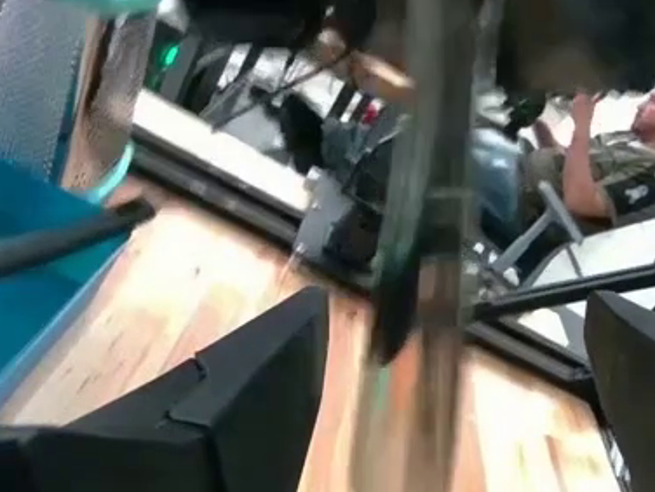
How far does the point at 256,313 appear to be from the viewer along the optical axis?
53.9cm

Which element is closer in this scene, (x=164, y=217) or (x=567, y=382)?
(x=164, y=217)

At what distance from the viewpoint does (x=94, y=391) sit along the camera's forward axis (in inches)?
15.91

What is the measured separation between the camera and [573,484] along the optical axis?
548 mm

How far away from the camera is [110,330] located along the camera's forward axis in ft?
1.475

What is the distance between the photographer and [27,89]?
1.373 feet

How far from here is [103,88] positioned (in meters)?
0.447

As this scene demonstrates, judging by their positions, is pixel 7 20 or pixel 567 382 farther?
pixel 567 382

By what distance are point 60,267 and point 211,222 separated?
0.179 m

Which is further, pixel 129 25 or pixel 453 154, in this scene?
pixel 129 25

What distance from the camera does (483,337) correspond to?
68.2 centimetres

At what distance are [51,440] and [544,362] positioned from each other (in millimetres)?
731

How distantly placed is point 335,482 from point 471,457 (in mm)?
152

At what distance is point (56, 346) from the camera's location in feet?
1.375

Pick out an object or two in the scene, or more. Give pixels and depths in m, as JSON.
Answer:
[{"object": "slim metal handle", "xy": [6, 252], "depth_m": 0.378}]

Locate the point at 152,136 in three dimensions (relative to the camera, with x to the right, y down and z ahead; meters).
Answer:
(-0.193, -0.123, 0.661)

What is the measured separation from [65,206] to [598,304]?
436 millimetres

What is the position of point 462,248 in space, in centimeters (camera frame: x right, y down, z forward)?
(1.9, 0.0, 7.7)
